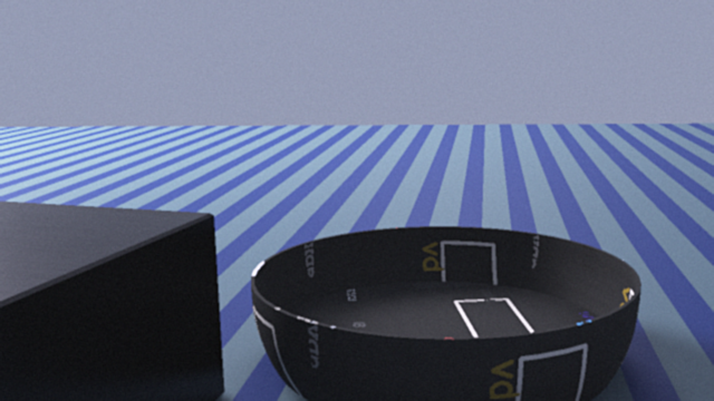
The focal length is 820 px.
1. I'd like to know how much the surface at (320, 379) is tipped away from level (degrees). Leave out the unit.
74
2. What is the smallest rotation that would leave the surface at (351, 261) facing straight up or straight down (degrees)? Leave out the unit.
82
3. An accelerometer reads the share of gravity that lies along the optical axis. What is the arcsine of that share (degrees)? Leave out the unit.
12
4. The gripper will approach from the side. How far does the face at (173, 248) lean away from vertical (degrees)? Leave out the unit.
0
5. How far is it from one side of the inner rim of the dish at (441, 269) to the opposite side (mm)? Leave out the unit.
117
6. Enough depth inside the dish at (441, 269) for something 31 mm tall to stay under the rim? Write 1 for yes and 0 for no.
0
